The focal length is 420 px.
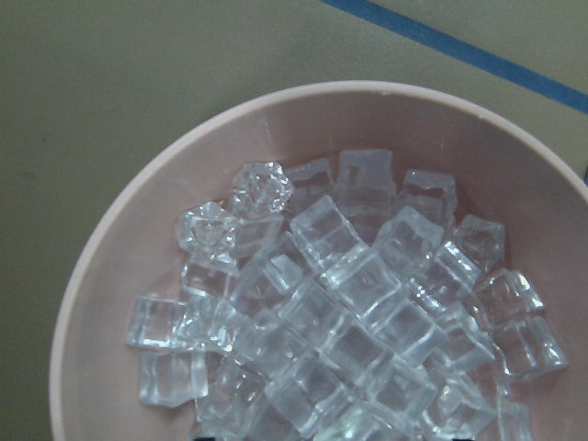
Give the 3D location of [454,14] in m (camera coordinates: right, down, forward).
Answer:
(0.088, -0.113, 0.234)

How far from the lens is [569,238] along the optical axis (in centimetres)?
15.7

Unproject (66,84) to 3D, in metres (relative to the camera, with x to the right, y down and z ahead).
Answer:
(-0.125, -0.074, 0.231)

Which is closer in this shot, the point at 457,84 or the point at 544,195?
the point at 544,195

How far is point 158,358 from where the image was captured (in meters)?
0.182

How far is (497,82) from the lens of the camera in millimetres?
235

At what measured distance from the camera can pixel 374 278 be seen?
179mm

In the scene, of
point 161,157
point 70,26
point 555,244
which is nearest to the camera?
point 161,157

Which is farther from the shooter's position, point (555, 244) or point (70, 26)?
point (70, 26)

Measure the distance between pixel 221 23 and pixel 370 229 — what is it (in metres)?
0.141

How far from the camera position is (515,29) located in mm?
234

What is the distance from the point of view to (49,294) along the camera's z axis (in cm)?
23.3

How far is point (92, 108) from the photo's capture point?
0.232m

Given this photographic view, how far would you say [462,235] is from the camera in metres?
0.188

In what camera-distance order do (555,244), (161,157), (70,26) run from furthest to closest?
(70,26), (555,244), (161,157)

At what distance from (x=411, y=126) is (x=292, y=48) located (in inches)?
4.10

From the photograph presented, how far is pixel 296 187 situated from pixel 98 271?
8.7cm

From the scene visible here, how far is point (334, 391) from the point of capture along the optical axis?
179 millimetres

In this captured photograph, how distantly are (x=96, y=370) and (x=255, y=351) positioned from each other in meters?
0.062

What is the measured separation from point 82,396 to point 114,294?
0.036m

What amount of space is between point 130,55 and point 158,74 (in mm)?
19

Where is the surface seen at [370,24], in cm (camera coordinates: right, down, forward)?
(4.1, -10.7, 23.3)

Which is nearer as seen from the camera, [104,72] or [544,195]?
[544,195]
